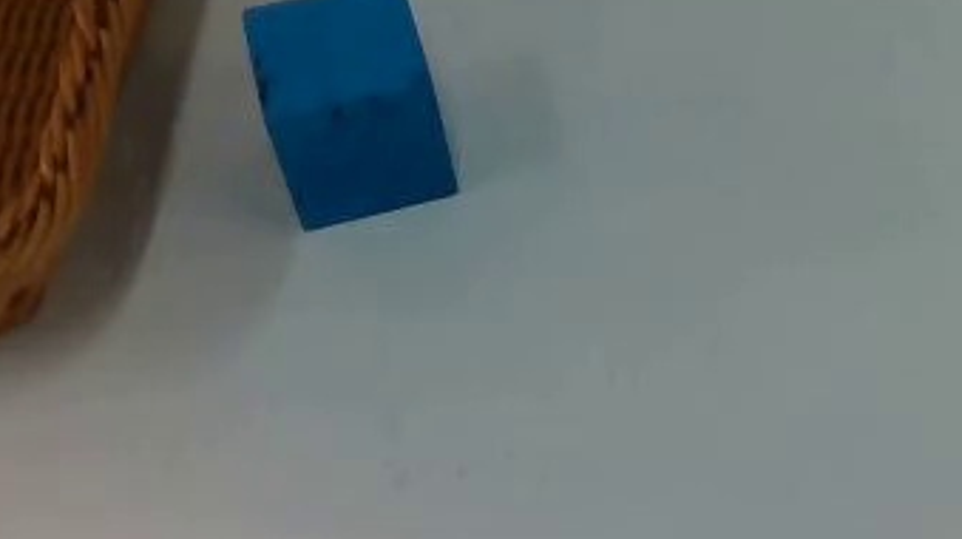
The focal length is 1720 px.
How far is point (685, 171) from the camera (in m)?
0.541
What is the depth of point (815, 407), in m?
0.481
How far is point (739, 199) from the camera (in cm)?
53.3
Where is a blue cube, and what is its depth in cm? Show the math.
Location: (350, 106)
Opposite edges: (264, 124), (432, 82)
Size in pixels = sqrt((432 - 264)^2 + (124 - 82)^2) = 173 px
Actual size: about 4.9 cm
Distance from the camera = focal length * actual size / size in pixels = 1720 * 4.9 / 173 = 48.7 cm
